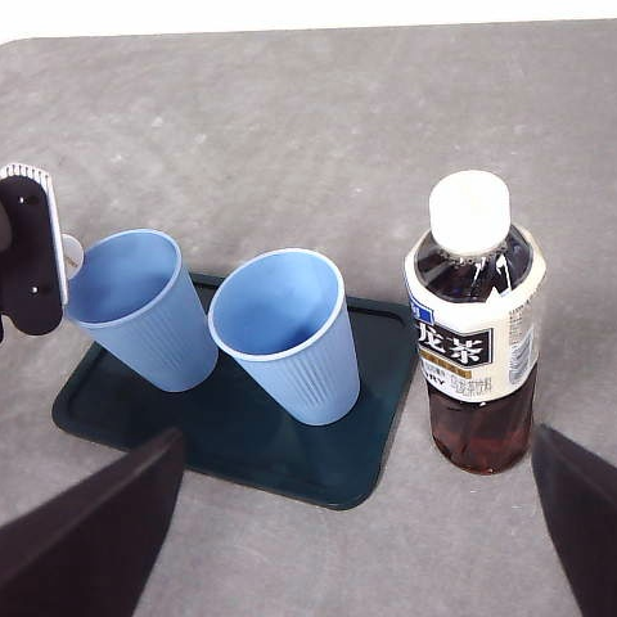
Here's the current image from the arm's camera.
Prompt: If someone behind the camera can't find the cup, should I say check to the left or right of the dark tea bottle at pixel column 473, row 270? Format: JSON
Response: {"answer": "left"}

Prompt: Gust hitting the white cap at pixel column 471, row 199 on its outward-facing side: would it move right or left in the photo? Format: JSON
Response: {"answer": "left"}

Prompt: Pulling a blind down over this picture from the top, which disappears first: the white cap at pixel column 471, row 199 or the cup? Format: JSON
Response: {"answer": "the white cap"}

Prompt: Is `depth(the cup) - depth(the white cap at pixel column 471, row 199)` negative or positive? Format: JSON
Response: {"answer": "positive"}

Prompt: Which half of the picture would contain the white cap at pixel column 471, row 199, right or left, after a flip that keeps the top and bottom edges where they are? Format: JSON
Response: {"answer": "left"}

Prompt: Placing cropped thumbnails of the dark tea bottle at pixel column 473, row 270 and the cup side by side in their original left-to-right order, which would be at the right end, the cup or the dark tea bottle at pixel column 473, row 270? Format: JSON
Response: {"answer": "the dark tea bottle"}

